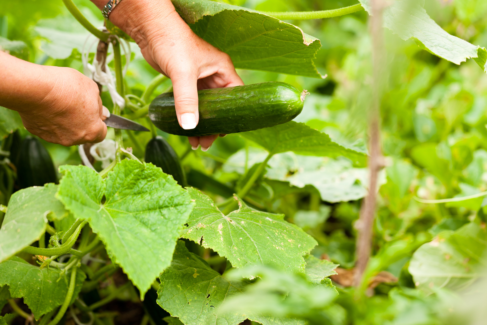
the green leaf at 129,214 observed depth: 47.5 cm.
nearer item, the plant stalk at 119,90 vs the spot at pixel 171,51: The spot at pixel 171,51.
the knife range from camera: 60.9 cm.
farther one between the dark green cucumber at 232,109 and the spot at pixel 395,182: The spot at pixel 395,182.
spatial distance the green leaf at 129,214 to the plant stalk at 119,90: 23.6 cm.
